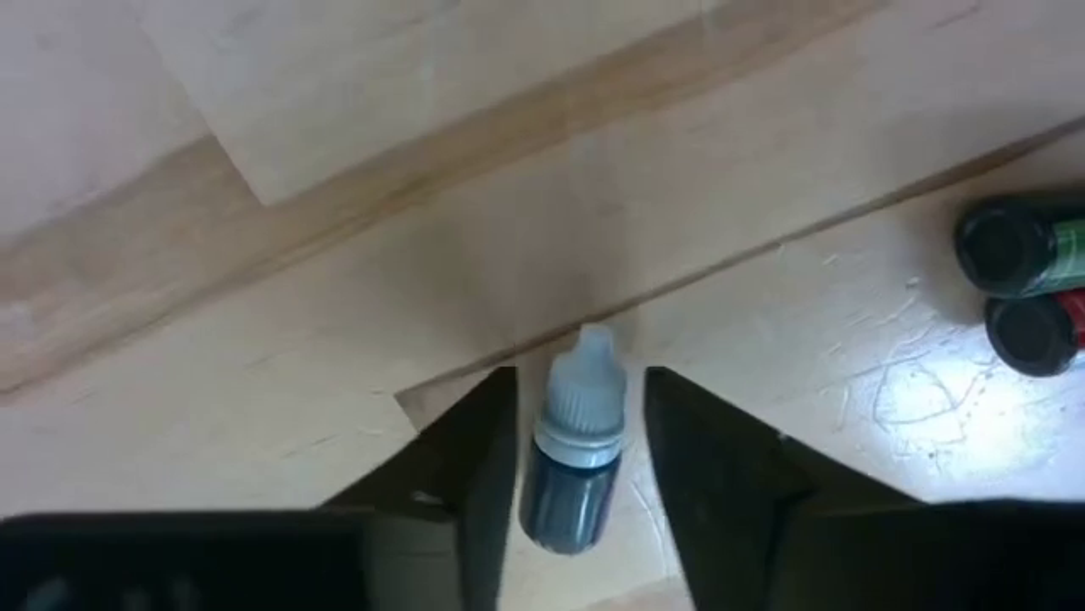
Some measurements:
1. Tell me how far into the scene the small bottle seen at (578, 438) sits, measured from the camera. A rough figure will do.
4 in
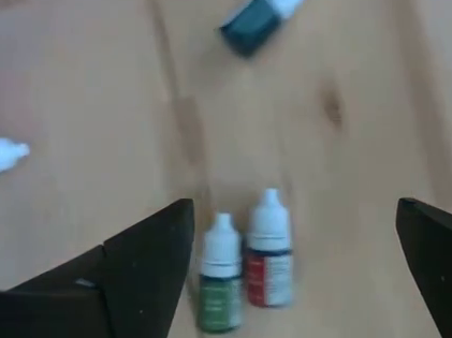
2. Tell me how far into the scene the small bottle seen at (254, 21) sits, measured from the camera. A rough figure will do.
6 in
